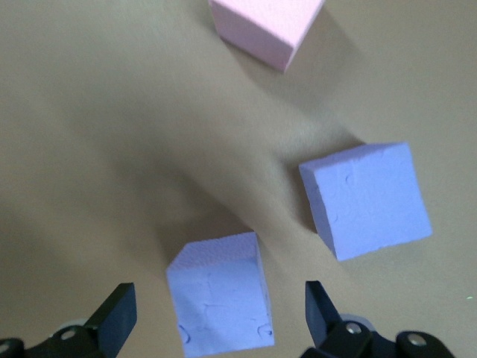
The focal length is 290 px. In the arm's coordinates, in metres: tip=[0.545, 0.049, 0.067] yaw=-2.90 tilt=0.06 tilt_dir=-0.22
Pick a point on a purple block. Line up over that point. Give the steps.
Purple block: at (216, 277)
Going straight down, the gripper lands at: (224, 272)
Gap right in the image ≈ -0.005 m
Gap up in the image ≈ -0.004 m
Image right, in the arm's axes = (cos(yaw), sin(yaw)) = (cos(-2.90), sin(-2.90)) = (-0.971, -0.239)
Image up, in the arm's axes = (-sin(yaw), cos(yaw)) = (0.239, -0.971)
Move = gap right × image right + gap up × image up = -0.005 × (-0.971, -0.239) + (-0.004) × (0.239, -0.971) = (0.004, 0.005) m
Goal = tip + move = (0.545, 0.049) + (0.004, 0.005) = (0.549, 0.054) m
Distance to move = √(0.004² + 0.005²) = 0.006 m
Already lined up (within 0.02 m)? 0.006 < 0.02, so yes
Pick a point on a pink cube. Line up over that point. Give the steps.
Pink cube: at (269, 29)
Going straight down, the gripper lands at: (224, 272)
Gap right in the image ≈ 0.028 m
Gap up in the image ≈ 0.144 m
Image right, in the arm's axes = (cos(yaw), sin(yaw)) = (cos(-2.90), sin(-2.90)) = (-0.971, -0.239)
Image up, in the arm's axes = (-sin(yaw), cos(yaw)) = (0.239, -0.971)
Move = gap right × image right + gap up × image up = 0.028 × (-0.971, -0.239) + 0.144 × (0.239, -0.971) = (0.007, -0.147) m
Goal = tip + move = (0.545, 0.049) + (0.007, -0.147) = (0.552, -0.098) m
Distance to move = √(0.007² + (-0.147)²) = 0.147 m
Already lined up (within 0.02 m)? 0.147 ≥ 0.02, so no
